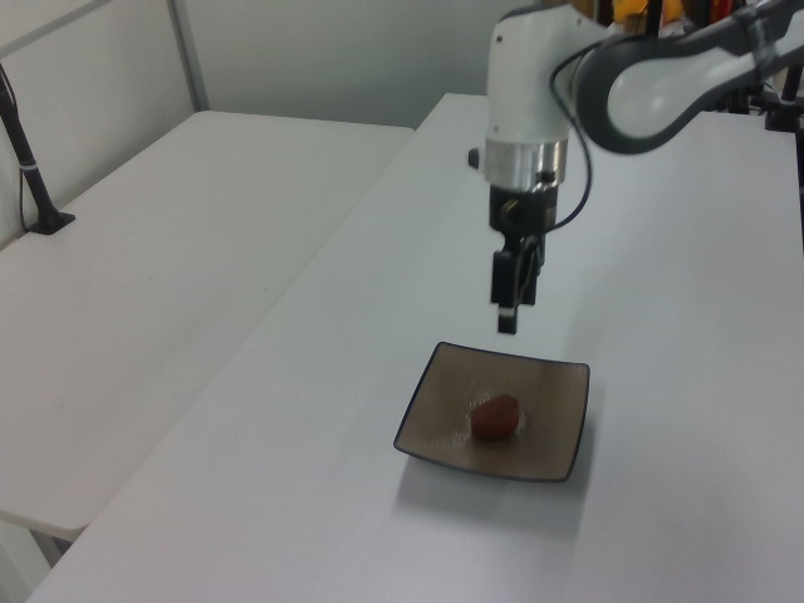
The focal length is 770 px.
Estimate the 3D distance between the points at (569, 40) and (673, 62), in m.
0.121
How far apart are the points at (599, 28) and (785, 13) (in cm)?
16.9
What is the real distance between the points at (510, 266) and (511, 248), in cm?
3.4
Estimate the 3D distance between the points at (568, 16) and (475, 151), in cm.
17.9
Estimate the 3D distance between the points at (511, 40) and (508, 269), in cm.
23.0
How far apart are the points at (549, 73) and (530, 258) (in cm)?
20.0
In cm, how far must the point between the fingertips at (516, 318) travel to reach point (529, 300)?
4.4
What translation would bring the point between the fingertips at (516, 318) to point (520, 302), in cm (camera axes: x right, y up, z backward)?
1.0, 1.9, -3.8
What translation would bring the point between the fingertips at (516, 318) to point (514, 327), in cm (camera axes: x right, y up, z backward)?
-1.0, -0.9, 5.0
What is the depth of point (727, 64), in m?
0.680
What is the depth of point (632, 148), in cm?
71.2
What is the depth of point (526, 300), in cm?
94.3
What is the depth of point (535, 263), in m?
0.900
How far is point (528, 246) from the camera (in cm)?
85.9
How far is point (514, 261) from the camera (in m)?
0.809
